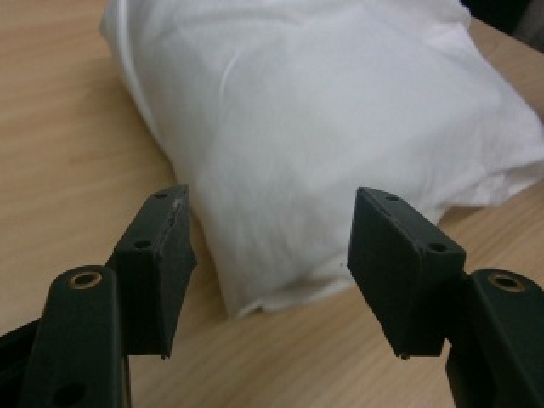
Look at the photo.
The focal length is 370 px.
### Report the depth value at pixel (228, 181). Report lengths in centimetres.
15.7 centimetres

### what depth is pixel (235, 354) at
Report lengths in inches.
6.1 inches

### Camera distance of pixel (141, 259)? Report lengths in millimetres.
71 millimetres

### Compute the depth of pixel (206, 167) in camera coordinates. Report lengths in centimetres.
16.2 centimetres

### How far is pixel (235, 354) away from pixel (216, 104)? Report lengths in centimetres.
11.2 centimetres

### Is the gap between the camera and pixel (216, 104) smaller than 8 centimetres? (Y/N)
N

